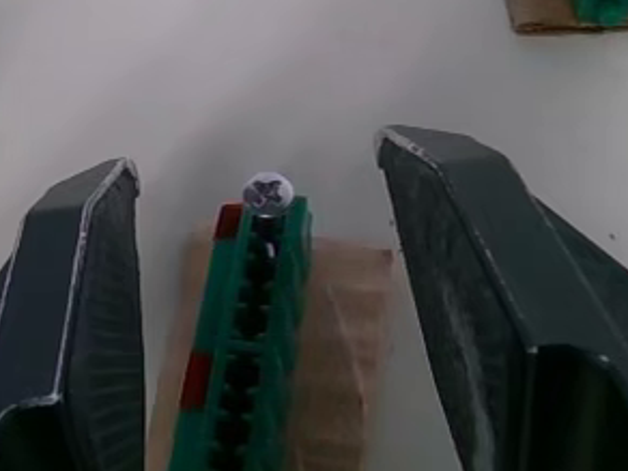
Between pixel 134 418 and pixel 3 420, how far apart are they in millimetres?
28

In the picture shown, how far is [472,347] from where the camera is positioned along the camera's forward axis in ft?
0.252

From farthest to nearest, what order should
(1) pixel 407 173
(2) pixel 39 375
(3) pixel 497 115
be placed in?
(3) pixel 497 115
(1) pixel 407 173
(2) pixel 39 375

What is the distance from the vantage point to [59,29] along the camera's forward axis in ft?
0.479

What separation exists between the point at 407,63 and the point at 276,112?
0.077 feet

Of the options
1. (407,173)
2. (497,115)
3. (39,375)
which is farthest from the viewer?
(497,115)

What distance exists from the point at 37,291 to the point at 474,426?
4.0cm

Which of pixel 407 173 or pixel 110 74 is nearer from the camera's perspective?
pixel 407 173

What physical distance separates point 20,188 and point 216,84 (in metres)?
0.036

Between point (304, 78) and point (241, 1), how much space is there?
2.1cm

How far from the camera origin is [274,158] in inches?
5.20

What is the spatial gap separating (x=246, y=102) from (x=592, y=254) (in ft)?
0.242

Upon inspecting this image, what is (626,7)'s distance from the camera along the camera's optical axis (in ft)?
0.437

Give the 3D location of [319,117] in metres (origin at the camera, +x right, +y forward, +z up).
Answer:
(0.001, 0.136, 0.019)

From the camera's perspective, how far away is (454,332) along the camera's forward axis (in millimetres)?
82

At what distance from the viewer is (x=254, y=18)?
0.145 meters

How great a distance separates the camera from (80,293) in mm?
72

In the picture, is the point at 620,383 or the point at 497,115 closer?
the point at 620,383

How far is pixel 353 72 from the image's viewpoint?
0.458 ft

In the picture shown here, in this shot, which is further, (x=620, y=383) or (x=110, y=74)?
(x=110, y=74)

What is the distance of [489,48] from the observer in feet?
0.464

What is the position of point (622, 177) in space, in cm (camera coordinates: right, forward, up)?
(4.5, 13.0, 0.9)

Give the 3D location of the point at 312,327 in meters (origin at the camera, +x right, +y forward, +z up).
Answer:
(0.000, 0.113, -0.012)
